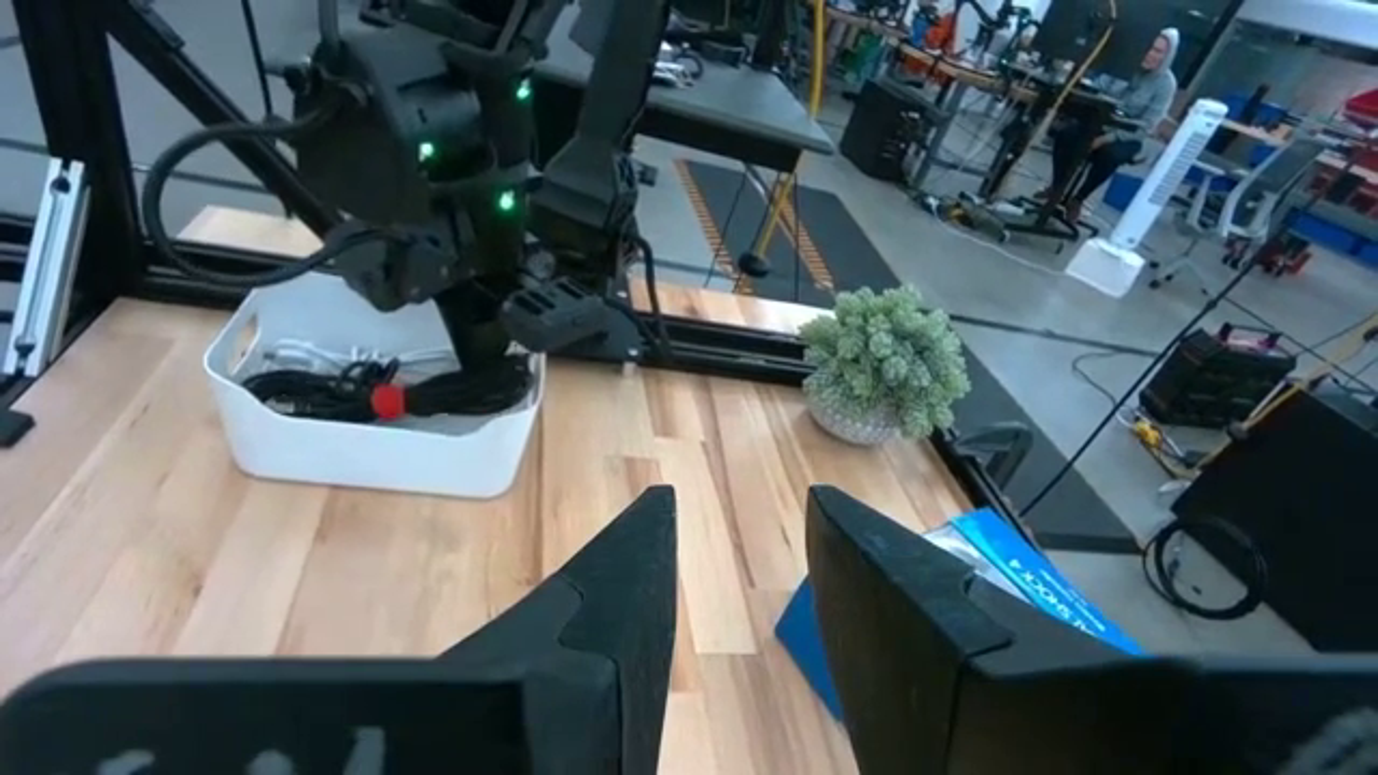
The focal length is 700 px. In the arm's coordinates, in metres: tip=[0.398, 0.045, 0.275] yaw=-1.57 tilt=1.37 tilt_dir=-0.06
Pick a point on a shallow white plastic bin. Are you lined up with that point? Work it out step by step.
Shallow white plastic bin: at (453, 457)
Going straight down, the gripper lands: below the image
Gap right in the image ≈ -0.104 m
Gap up in the image ≈ 0.278 m
Image right, in the arm's axes = (cos(yaw), sin(yaw)) = (cos(-1.57), sin(-1.57)) = (0.001, -1.000)
Image up, in the arm's axes = (-sin(yaw), cos(yaw)) = (1.000, 0.001)
Move = gap right × image right + gap up × image up = -0.104 × (0.001, -1.000) + 0.278 × (1.000, 0.001) = (0.278, 0.104) m
Goal = tip + move = (0.398, 0.045) + (0.278, 0.104) = (0.676, 0.149) m
Distance to move = √(0.278² + 0.104²) = 0.297 m
Lined up (within 0.02 m)? 0.297 ≥ 0.02, so no
